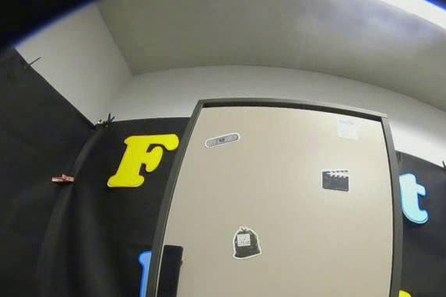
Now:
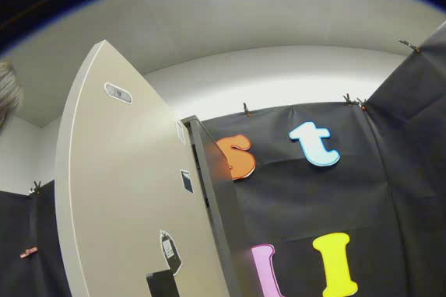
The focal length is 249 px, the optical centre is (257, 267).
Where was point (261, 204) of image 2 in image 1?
hidden
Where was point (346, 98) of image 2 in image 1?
[445, 164]
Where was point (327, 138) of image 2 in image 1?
[422, 196]
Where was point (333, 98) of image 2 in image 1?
[432, 159]
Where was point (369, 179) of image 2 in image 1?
[441, 250]
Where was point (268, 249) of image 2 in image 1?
hidden
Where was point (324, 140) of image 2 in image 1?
[420, 197]
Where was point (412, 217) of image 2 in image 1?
out of view
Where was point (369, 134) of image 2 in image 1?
out of view
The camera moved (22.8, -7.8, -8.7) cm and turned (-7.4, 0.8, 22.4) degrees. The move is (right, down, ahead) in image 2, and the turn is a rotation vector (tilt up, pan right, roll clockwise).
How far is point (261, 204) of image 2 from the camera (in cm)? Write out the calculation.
Same point in image 1: hidden, so can't triangulate
Depth ≈ 100.3 cm
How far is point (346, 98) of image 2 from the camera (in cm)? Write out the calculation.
Same point in image 1: (445, 164)
Lens distortion: too large to triangulate
Depth ≈ 98.0 cm
